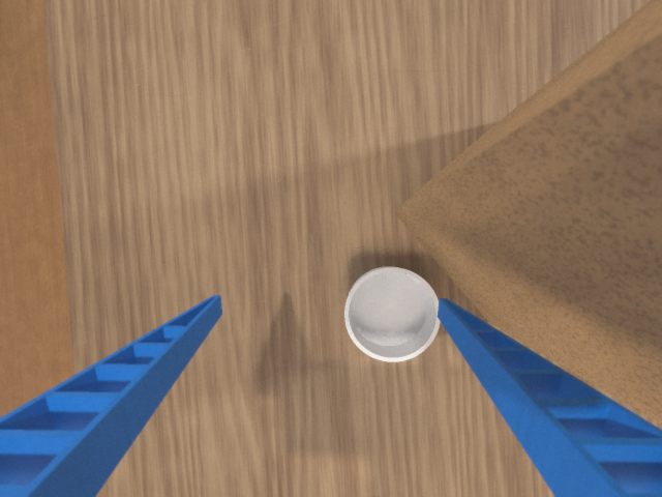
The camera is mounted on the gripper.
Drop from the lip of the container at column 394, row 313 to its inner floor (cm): 2.0
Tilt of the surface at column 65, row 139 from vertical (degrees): 90
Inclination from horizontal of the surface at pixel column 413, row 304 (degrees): 0
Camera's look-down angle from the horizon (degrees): 86
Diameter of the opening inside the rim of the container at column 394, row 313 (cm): 6.1
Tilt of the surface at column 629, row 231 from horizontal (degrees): 90
